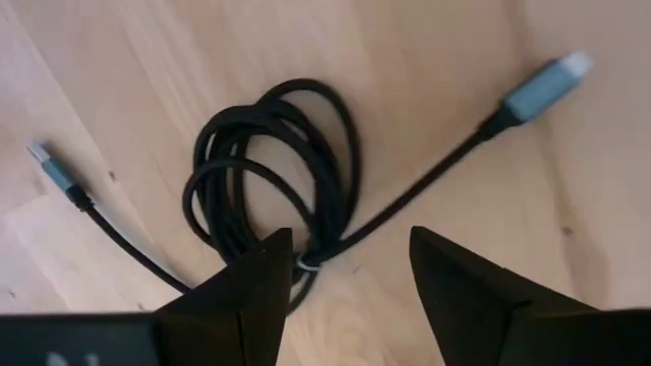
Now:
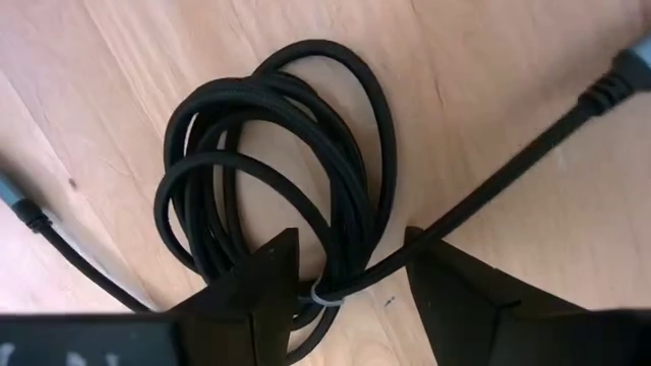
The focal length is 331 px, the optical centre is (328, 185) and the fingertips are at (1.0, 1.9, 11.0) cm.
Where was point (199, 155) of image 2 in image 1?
[218, 160]
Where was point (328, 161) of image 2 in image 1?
[314, 169]
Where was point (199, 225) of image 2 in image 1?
[216, 213]
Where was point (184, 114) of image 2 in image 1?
[208, 132]
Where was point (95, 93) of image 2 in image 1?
[133, 104]
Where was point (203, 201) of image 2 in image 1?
[218, 191]
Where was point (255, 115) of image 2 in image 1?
[260, 131]
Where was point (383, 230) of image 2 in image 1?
[351, 214]
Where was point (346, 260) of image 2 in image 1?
[323, 235]
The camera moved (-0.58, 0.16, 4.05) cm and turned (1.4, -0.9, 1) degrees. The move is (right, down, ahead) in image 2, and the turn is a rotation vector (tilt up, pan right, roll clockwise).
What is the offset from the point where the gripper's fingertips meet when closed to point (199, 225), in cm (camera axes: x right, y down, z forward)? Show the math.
Same point in image 1: (216, 213)
Lens distortion: small
Without the rotation = (216, 213) rotated by (-1.4, 0.9, -1) degrees = (222, 223)
Parallax in x = 222 - 199 = 23 px
Pixels from centre = 222 - 328 = -106 px
Depth = (focal length * move right - pixels from centre * move ahead) / parallax = (331 * (-0.58) - (-106) * 4.05) / 23 = (-191.98 - (-429.3)) / 23 = 237.32 / 23 = 10.3 cm
Right of the camera = (x - centre x) * depth / focal length = (199 - 328) * 10.3 / 331 = -4.0 cm
Down from the camera = (y - centre y) * depth / focal length = (225 - 185) * 10.3 / 331 = 1.2 cm
Offset = (right, down, depth) - fingertips = (-4.0, 1.2, 10.3) - (1.0, 1.9, 11.0) = (-5.0, -0.7, -0.7) cm
Between the fingers? no
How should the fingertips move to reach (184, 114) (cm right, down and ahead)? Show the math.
Same point in image 1: (208, 132)
Lens distortion: small
Without the rotation = (208, 132) rotated by (-1.4, 0.9, -1) degrees = (213, 143)
Parallax in x = 213 - 184 = 29 px
Pixels from centre = 213 - 328 = -115 px
Depth = (focal length * move right - pixels from centre * move ahead) / parallax = (331 * (-0.58) - (-115) * 4.05) / 29 = (-191.98 - (-465.75)) / 29 = 273.77 / 29 = 9.4 cm
Right of the camera = (x - centre x) * depth / focal length = (184 - 328) * 9.4 / 331 = -4.1 cm
Down from the camera = (y - centre y) * depth / focal length = (114 - 185) * 9.4 / 331 = -2.0 cm
Offset = (right, down, depth) - fingertips = (-4.1, -2.0, 9.4) - (1.0, 1.9, 11.0) = (-5.1, -3.9, -1.6) cm
Between the fingers? no
